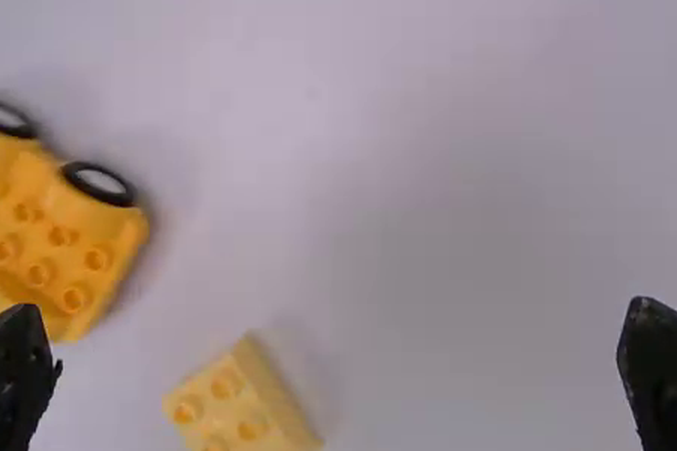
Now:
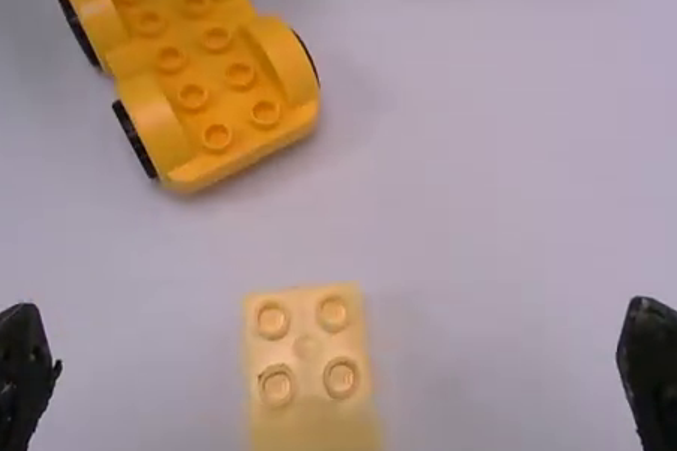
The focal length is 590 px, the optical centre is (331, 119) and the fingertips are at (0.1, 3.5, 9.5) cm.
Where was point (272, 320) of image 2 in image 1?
[187, 411]
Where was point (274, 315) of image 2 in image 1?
[187, 407]
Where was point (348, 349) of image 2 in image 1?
[247, 406]
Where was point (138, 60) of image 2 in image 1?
out of view
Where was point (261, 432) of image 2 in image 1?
out of view
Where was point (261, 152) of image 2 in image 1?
[115, 282]
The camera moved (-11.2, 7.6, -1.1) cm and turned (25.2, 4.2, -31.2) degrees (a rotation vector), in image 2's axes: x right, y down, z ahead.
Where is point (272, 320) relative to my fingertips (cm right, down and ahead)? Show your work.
Match in image 1: (187, 411)
Lens distortion: small
Corrected for the turn = (187, 411) rotated by (-25.2, -4.2, 31.2) degrees = (-196, 652)
Shift in x = -196 - 272 = -468 px
Pixels from centre = -196 - 331 = -527 px
Depth = (focal length * move right - pixels from centre * move ahead) / shift = (590 * (-11.2) - (-527) * (-1.1)) / (-468) = (-6608 - 579.7) / (-468) = -7187.7 / (-468) = 15.4 cm
Right of the camera = (x - centre x) * depth / focal length = (272 - 331) * 15.4 / 590 = -1.5 cm
Down from the camera = (y - centre y) * depth / focal length = (320 - 119) * 15.4 / 590 = 5.2 cm
From the fingertips = (right, down, depth) - fingertips = (-1.5, 5.2, 15.4) - (0.1, 3.5, 9.5) = (-1.6, 1.7, 5.9) cm
Between the fingers? no
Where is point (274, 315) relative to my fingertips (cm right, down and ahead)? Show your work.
Match in image 1: (187, 407)
Lens distortion: small
Corrected for the turn = (187, 407) rotated by (-25.2, -4.2, 31.2) degrees = (-191, 645)
Shift in x = -191 - 274 = -465 px
Pixels from centre = -191 - 331 = -522 px
Depth = (focal length * move right - pixels from centre * move ahead) / shift = (590 * (-11.2) - (-522) * (-1.1)) / (-465) = (-6608 - 574.2) / (-465) = -7182.2 / (-465) = 15.4 cm
Right of the camera = (x - centre x) * depth / focal length = (274 - 331) * 15.4 / 590 = -1.5 cm
Down from the camera = (y - centre y) * depth / focal length = (315 - 119) * 15.4 / 590 = 5.1 cm
From the fingertips = (right, down, depth) - fingertips = (-1.5, 5.1, 15.4) - (0.1, 3.5, 9.5) = (-1.6, 1.6, 5.9) cm
Between the fingers? no
